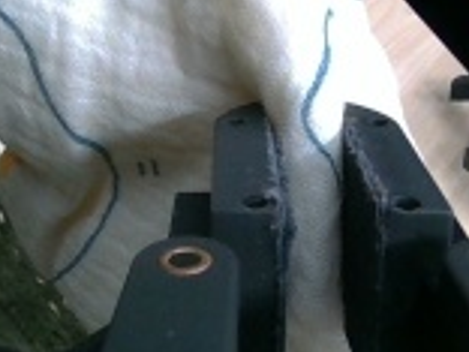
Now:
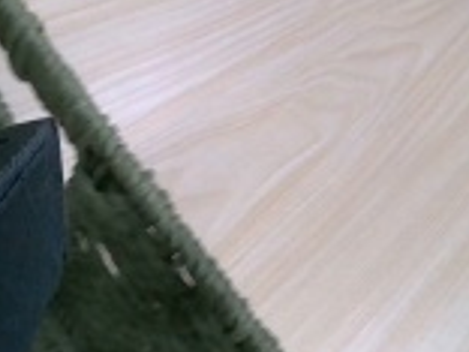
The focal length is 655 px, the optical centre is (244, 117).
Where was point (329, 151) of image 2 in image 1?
hidden
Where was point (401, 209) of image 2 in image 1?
hidden
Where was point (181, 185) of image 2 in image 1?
hidden
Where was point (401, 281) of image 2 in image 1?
hidden
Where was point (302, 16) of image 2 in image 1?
hidden
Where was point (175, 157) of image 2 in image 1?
hidden
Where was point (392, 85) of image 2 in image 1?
hidden
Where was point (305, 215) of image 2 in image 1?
hidden
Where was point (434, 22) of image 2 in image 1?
hidden
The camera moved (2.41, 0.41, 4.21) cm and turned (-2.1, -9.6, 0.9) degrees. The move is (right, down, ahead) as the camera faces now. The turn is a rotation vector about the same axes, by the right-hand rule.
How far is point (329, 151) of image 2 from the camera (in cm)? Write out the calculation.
In image 1: hidden, so can't triangulate
Depth: about 35.3 cm
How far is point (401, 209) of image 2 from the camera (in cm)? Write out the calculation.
In image 1: hidden, so can't triangulate
Depth: about 35.4 cm
